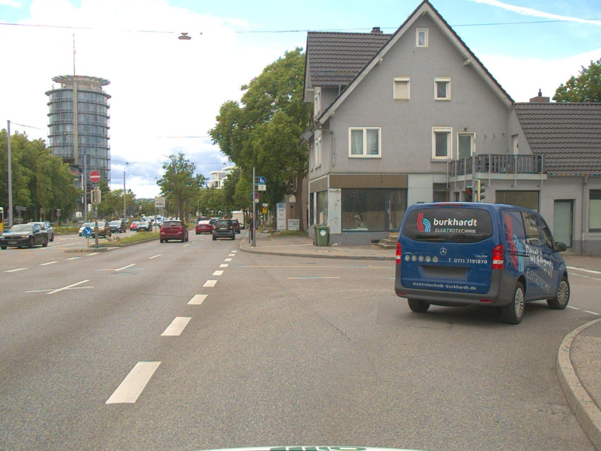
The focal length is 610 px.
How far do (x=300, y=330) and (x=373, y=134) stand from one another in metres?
24.1

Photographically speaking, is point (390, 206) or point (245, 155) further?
point (245, 155)

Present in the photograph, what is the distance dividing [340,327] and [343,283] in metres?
6.62

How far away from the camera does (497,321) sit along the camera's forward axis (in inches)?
393

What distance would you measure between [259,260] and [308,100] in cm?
1829

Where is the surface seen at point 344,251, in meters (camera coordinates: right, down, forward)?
(1.90, 1.09, 26.37)

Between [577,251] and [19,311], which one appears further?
[577,251]

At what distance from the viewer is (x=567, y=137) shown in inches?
1168

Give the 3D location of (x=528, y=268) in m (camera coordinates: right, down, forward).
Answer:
(3.80, 0.68, 10.22)

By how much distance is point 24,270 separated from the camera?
736 inches

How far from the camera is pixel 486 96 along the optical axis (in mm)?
31829

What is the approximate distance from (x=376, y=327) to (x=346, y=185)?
74.2 ft

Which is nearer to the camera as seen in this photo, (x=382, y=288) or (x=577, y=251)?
(x=382, y=288)

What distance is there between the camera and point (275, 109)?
4798cm

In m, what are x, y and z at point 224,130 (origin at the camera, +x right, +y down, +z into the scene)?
(-6.23, -7.47, 49.73)

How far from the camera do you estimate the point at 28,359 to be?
6592 mm

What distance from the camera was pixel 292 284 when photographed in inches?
579

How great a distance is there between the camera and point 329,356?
6.96 meters

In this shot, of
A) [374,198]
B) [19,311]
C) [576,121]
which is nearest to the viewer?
[19,311]

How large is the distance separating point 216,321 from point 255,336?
135 cm

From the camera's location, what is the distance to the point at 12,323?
873cm

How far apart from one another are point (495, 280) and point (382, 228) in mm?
23036

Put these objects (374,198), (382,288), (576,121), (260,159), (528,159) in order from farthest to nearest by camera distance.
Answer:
(260,159)
(374,198)
(576,121)
(528,159)
(382,288)
